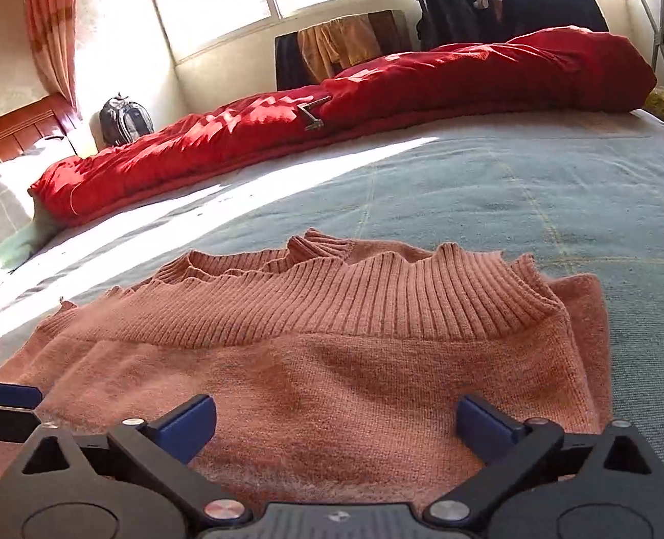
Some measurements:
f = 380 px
Point to a grey-blue bedspread, then give the depth in cm.
(608, 206), 27.6 cm
How far is the surface at (629, 254) from where the picture was taken?
21.2 cm
Give me the depth of the surface at (493, 343).
15.7 cm
Determine whether the red quilt near (403, 89) or the surface at (109, 308) is closer to the camera.
the surface at (109, 308)
